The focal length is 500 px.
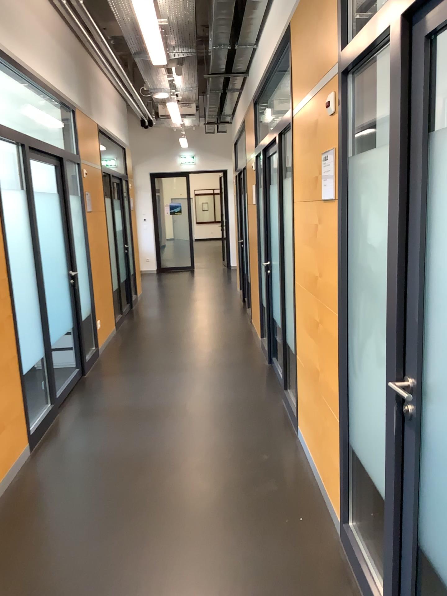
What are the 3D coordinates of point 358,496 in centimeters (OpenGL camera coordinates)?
(56, -85, -205)

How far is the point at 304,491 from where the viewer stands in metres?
2.70

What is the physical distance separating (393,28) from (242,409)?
295 centimetres

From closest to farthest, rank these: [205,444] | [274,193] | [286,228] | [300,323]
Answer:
[300,323] < [205,444] < [286,228] < [274,193]

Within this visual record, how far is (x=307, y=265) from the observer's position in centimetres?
284

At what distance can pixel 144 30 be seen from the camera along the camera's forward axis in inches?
151

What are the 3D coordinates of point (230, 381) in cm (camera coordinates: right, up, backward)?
(7, -81, -444)

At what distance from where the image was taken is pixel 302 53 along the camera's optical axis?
8.32ft

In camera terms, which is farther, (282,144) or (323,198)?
(282,144)

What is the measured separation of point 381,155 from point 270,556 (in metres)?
1.77

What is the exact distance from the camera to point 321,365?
2570 mm

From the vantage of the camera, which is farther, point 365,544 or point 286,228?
point 286,228

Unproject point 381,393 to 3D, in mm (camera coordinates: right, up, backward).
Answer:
(566, -362, -1763)

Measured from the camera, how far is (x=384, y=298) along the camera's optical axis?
1.68m

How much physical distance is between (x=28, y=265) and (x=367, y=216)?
7.78 ft

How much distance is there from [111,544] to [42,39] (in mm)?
3743

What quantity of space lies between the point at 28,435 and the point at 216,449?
4.09 ft

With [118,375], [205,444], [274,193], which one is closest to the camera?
[205,444]

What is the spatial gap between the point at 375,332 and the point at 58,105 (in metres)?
3.70

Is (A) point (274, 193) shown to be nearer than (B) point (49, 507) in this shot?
No

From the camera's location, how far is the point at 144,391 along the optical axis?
4.31 m

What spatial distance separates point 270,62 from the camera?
158 inches

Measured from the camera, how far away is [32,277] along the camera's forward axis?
338 cm
